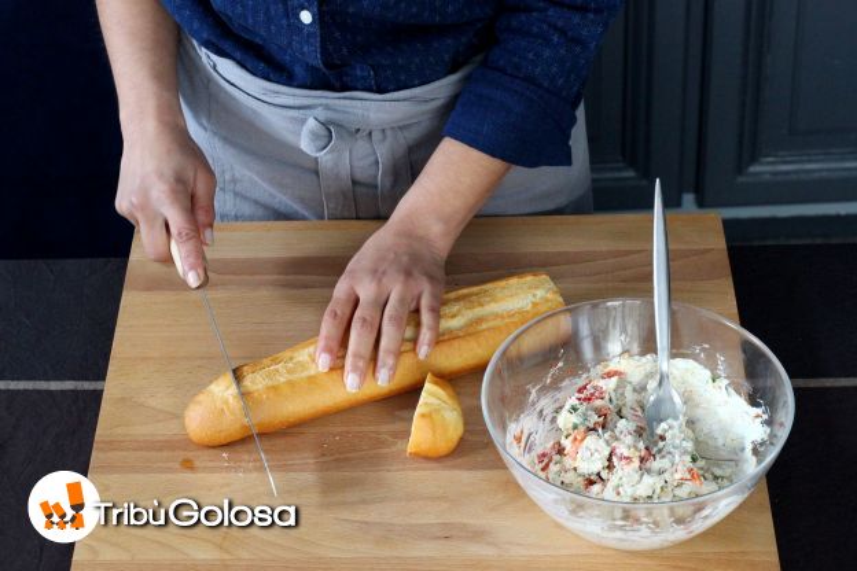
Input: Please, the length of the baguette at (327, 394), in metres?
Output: 0.30 m
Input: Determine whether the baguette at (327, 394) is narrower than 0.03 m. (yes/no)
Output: No
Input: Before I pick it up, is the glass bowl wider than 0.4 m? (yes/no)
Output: No
